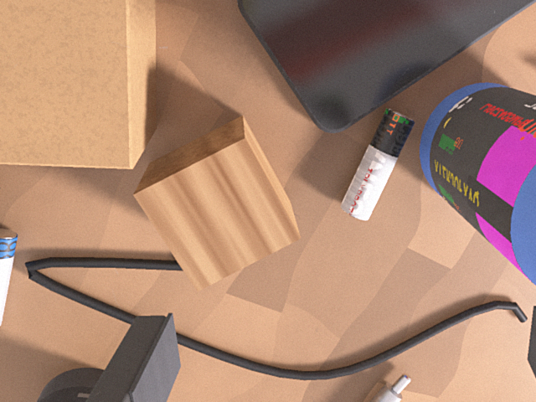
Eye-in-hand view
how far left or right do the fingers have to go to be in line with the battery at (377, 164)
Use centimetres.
1.2 centimetres to the right, approximately.
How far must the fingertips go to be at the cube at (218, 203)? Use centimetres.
I estimate 9.7 centimetres.
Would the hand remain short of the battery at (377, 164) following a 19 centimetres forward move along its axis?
no
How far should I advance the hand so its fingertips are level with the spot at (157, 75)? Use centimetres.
Approximately 12.6 centimetres.
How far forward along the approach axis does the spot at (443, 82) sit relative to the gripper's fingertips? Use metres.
That'd be 0.148 metres.
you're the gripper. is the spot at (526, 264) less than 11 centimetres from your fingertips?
yes
